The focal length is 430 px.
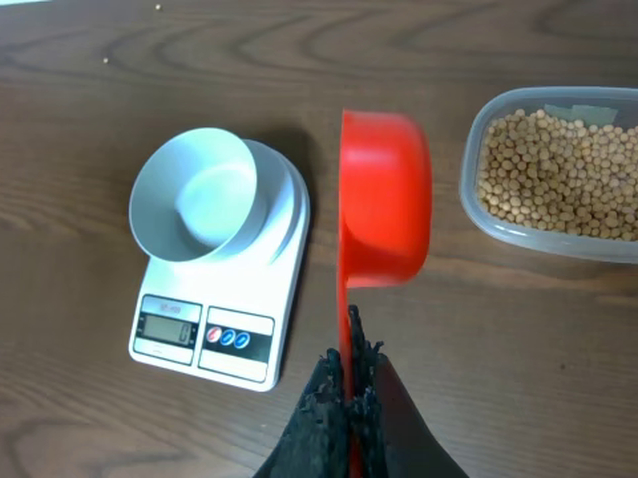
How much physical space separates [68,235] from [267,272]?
0.273 metres

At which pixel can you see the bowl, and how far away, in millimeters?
(192, 193), 412 millimeters

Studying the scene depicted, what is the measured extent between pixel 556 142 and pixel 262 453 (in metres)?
0.335

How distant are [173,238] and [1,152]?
37.4cm

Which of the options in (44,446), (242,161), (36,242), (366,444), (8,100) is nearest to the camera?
(366,444)

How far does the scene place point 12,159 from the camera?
57.7 cm

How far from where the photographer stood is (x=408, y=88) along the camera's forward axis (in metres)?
0.419

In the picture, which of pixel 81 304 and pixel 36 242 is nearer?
pixel 81 304

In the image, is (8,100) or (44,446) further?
(8,100)

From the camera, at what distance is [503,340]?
0.326 meters

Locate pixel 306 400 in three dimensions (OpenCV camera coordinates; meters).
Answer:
(-0.002, 0.029, 0.079)

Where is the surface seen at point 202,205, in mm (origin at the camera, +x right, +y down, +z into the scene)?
(-107, -31, 405)

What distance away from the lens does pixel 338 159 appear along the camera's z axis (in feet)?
1.386

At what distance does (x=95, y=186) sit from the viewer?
51.4 cm

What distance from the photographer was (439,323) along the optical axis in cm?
34.5

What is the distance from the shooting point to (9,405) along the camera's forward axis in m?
0.460

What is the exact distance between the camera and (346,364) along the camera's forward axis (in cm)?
8.6

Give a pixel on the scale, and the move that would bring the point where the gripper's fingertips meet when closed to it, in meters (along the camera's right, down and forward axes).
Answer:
(287, 229), offset (-0.031, -0.043, 0.280)

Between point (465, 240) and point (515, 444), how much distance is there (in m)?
0.157
